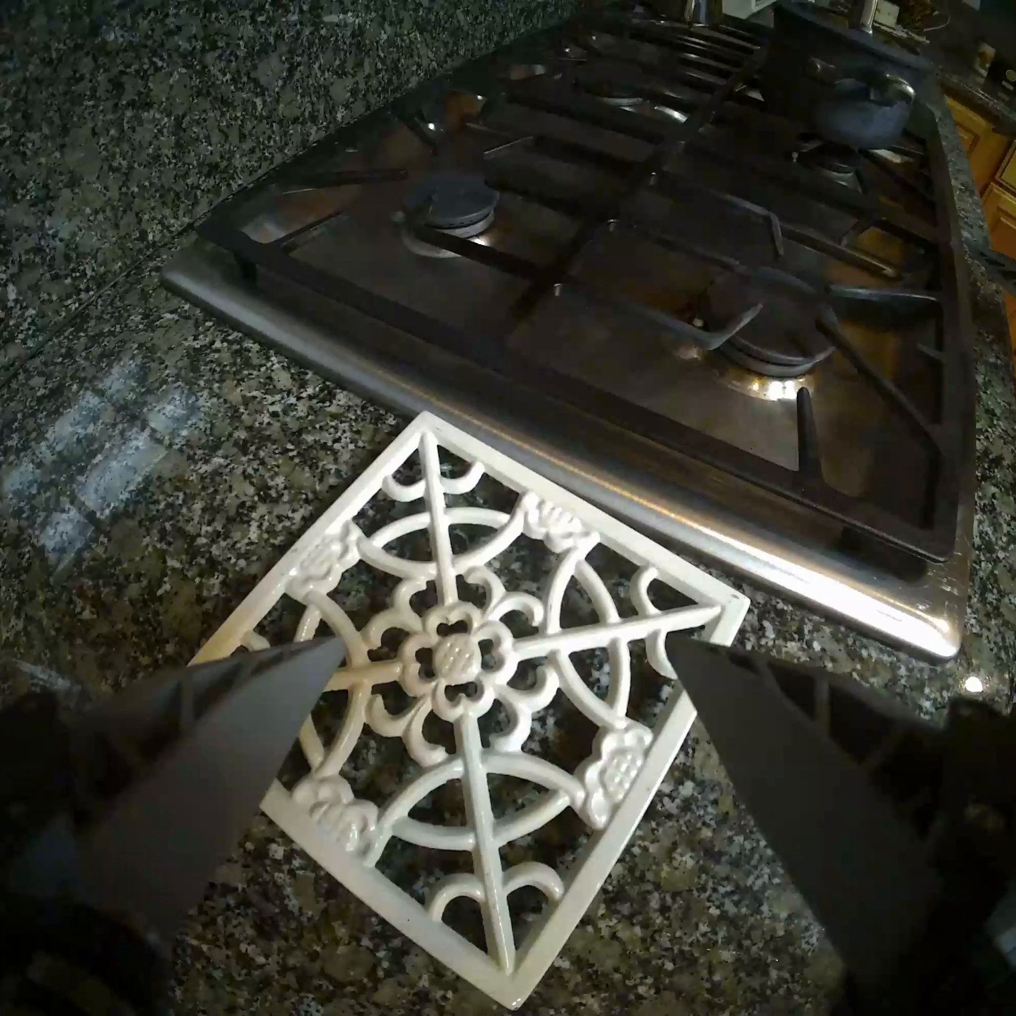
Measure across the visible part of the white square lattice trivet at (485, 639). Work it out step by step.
Actual size ≈ 17.1 cm
Opposite edges: (331, 873), (579, 498)
Size in pixels = √((579 - 331)² + (873 - 498)²) = 450 px
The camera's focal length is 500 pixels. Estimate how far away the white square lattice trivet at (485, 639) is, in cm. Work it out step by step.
Depth = focal length · actual size / size in pixels = 500 · 17.1 / 450 = 19.0 cm
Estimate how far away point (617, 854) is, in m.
0.157
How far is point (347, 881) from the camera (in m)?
0.152
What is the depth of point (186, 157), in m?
0.319
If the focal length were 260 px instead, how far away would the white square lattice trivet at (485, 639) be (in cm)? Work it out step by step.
Depth = focal length · actual size / size in pixels = 260 · 17.1 / 450 = 9.9 cm
